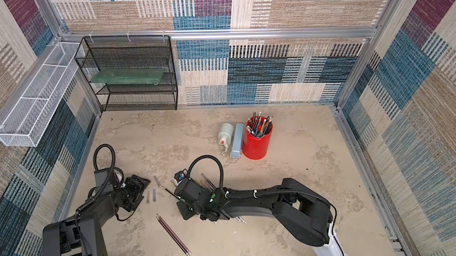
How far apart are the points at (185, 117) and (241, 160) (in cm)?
35.0
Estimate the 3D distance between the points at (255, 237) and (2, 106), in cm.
85.2
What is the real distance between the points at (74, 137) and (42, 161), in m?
0.221
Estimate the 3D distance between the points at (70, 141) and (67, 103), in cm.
15.2
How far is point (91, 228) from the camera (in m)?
0.460
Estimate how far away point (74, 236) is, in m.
0.483
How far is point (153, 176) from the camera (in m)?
0.994
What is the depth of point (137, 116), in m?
1.202
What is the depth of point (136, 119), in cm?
119.2
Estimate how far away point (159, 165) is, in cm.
102.6
